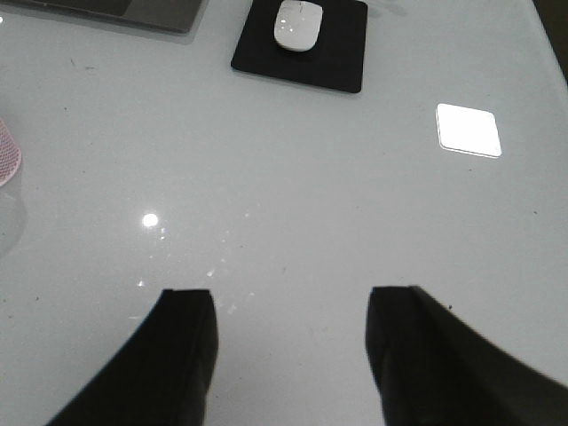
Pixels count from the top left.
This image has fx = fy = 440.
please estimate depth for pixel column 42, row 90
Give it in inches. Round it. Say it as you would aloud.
Nineteen inches
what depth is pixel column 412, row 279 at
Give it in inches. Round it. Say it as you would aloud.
Sixteen inches
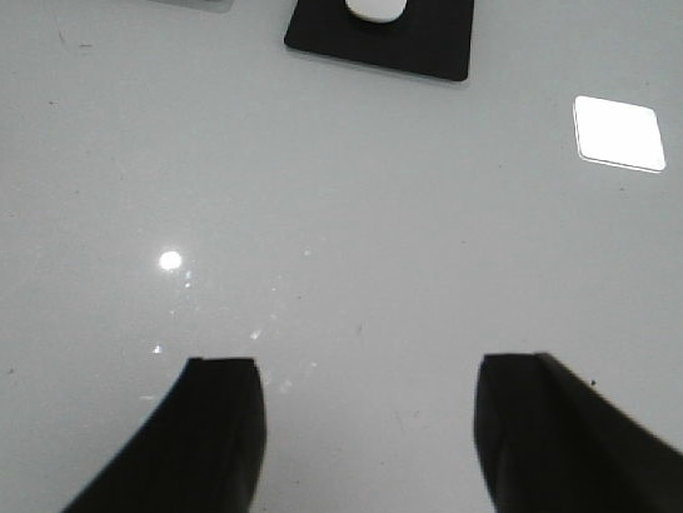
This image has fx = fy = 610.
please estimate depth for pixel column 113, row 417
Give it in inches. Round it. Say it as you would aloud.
Fourteen inches
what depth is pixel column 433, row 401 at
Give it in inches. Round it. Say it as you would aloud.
Fifteen inches
